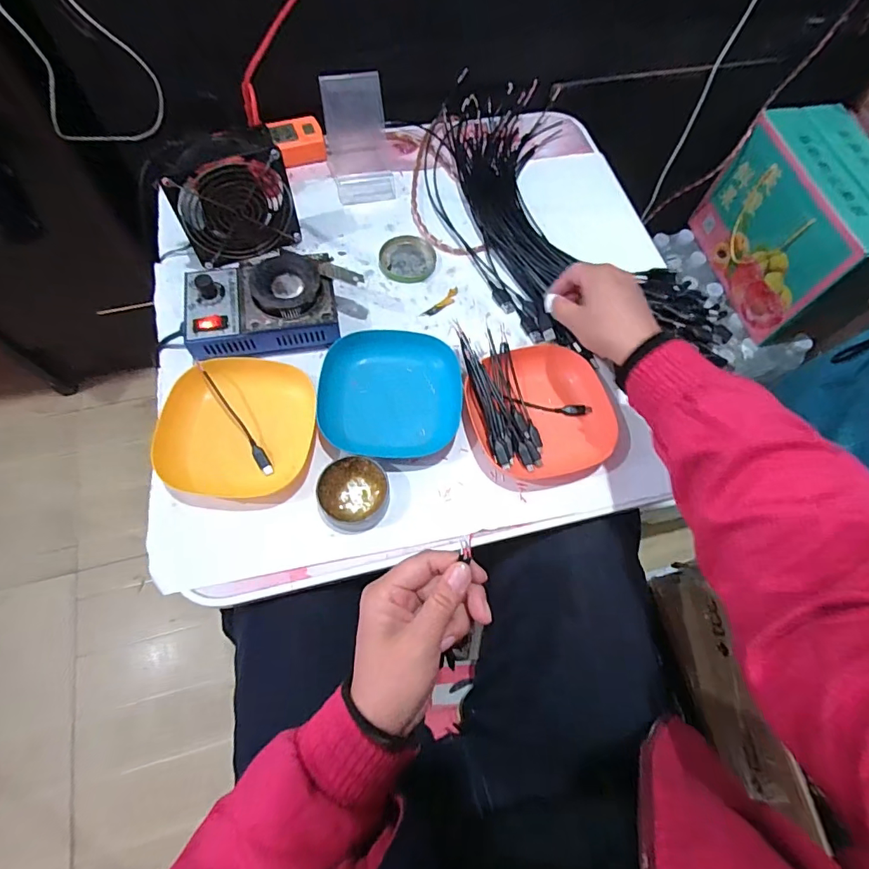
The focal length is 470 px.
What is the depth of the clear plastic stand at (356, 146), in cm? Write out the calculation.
Edges: (347, 73), (365, 203)
Actual size ≈ 16.3 cm
Size in the image = sqrt((365 - 347)^2 + (203 - 73)^2) = 131 px
Depth = focal length * actual size / size in the image = 470 * 16.3 / 131 = 58.5 cm
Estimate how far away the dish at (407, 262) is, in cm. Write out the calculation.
Edges: (378, 259), (436, 259)
Actual size ≈ 7.0 cm
Size in the image = 436 - 378 = 58 px
Depth = focal length * actual size / size in the image = 470 * 7.0 / 58 = 56.7 cm
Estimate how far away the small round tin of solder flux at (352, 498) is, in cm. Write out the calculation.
Edges: (352, 456), (352, 532)
Actual size ≈ 7.0 cm
Size in the image = 532 - 456 = 76 px
Depth = focal length * actual size / size in the image = 470 * 7.0 / 76 = 43.3 cm
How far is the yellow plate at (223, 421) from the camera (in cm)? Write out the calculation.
Edges: (154, 430), (315, 430)
Actual size ≈ 15.6 cm
Size in the image = 315 - 154 = 161 px
Depth = focal length * actual size / size in the image = 470 * 15.6 / 161 = 45.5 cm
